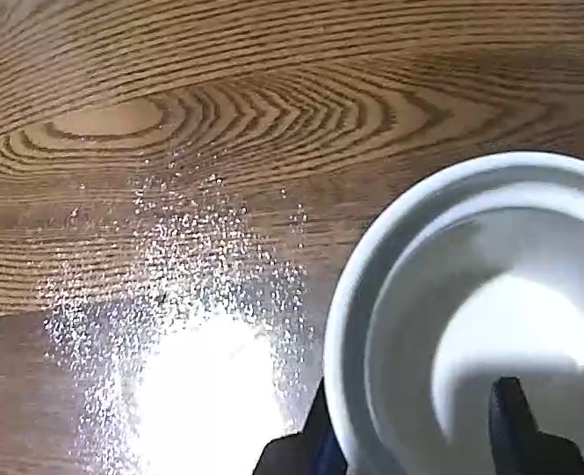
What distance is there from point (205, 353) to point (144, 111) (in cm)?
9.7

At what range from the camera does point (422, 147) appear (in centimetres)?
17.8

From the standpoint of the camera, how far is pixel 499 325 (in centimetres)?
11.7

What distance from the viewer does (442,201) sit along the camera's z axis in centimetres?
10.5

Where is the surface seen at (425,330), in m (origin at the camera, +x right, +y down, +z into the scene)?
(0.029, 0.021, 0.116)

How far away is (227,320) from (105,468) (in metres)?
0.064

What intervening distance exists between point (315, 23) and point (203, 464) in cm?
16.5

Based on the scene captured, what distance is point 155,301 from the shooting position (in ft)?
0.568

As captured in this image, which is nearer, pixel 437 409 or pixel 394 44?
pixel 437 409

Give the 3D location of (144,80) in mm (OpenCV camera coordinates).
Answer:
(-62, -63, 209)

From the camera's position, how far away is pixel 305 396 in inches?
6.07

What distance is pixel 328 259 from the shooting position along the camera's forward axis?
0.553 feet

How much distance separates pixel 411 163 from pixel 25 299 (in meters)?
0.148

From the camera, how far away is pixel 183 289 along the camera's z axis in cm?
17.3

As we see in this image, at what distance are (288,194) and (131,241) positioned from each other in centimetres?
5.7

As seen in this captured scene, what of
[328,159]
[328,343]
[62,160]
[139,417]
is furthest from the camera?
[62,160]

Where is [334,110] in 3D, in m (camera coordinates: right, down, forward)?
(0.014, -0.045, 0.188)

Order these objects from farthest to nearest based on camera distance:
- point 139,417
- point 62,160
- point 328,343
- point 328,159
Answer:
point 62,160, point 328,159, point 139,417, point 328,343

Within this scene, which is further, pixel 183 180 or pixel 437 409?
pixel 183 180

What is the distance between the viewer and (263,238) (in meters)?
0.175

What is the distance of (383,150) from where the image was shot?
17.9cm

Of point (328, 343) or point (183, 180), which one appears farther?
point (183, 180)

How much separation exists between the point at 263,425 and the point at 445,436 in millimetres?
62
